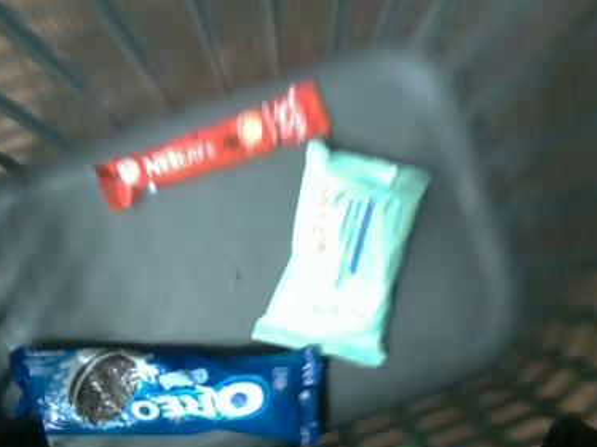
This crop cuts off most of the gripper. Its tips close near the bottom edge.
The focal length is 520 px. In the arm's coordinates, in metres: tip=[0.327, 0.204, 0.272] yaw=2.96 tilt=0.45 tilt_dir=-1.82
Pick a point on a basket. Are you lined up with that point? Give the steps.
Basket: pixel (583, 93)
Going straight down, the gripper lands at: (276, 312)
Error right in the picture ≈ 0.135 m
Error up in the picture ≈ 0.109 m
Picture right, in the arm's axes = (cos(yaw), sin(yaw)) = (cos(2.96), sin(2.96)) = (-0.984, 0.181)
Picture up, in the arm's axes = (-sin(yaw), cos(yaw)) = (-0.181, -0.984)
Move = error right × picture right + error up × picture up = 0.135 × (-0.984, 0.181) + 0.109 × (-0.181, -0.984) = (-0.153, -0.083) m
Goal = tip + move = (0.327, 0.204) + (-0.153, -0.083) = (0.174, 0.121) m
Length of the move = √((-0.153)² + (-0.083)²) = 0.174 m
Lined up (within 0.02 m)? 0.174 ≥ 0.02, so no
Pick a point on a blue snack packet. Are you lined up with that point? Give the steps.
Blue snack packet: pixel (98, 390)
Going straight down, the gripper lands at: (276, 312)
Error right in the picture ≈ -0.115 m
Error up in the picture ≈ -0.051 m
Picture right, in the arm's axes = (cos(yaw), sin(yaw)) = (cos(2.96), sin(2.96)) = (-0.984, 0.181)
Picture up, in the arm's axes = (-sin(yaw), cos(yaw)) = (-0.181, -0.984)
Move = error right × picture right + error up × picture up = -0.115 × (-0.984, 0.181) + (-0.051) × (-0.181, -0.984) = (0.122, 0.029) m
Goal = tip + move = (0.327, 0.204) + (0.122, 0.029) = (0.449, 0.233) m
Length of the move = √(0.122² + 0.029²) = 0.125 m
Lined up (within 0.02 m)? 0.125 ≥ 0.02, so no
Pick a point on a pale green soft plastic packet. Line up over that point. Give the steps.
Pale green soft plastic packet: pixel (363, 190)
Going straight down, the gripper lands at: (276, 312)
Error right in the picture ≈ 0.053 m
Error up in the picture ≈ 0.078 m
Picture right, in the arm's axes = (cos(yaw), sin(yaw)) = (cos(2.96), sin(2.96)) = (-0.984, 0.181)
Picture up, in the arm's axes = (-sin(yaw), cos(yaw)) = (-0.181, -0.984)
Move = error right × picture right + error up × picture up = 0.053 × (-0.984, 0.181) + 0.078 × (-0.181, -0.984) = (-0.066, -0.067) m
Goal = tip + move = (0.327, 0.204) + (-0.066, -0.067) = (0.261, 0.137) m
Length of the move = √((-0.066)² + (-0.067)²) = 0.094 m
Lined up before moving (within 0.02 m)? 0.094 ≥ 0.02, so no
